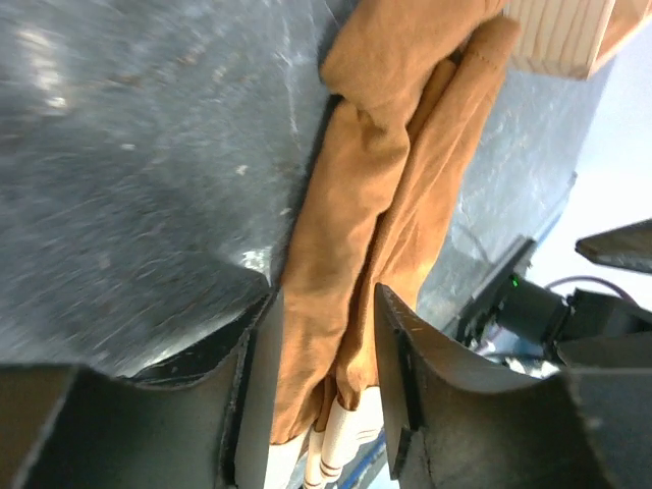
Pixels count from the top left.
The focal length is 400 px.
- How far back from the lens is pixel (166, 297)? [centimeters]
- Around 11.5 centimeters.
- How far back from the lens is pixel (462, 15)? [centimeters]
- Around 12.1 centimeters.
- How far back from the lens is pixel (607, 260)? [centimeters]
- Around 13.4 centimeters.
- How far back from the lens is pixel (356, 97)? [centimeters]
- Around 12.2 centimeters.
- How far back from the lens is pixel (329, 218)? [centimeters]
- Around 13.6 centimeters.
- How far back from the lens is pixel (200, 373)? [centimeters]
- Around 7.4 centimeters.
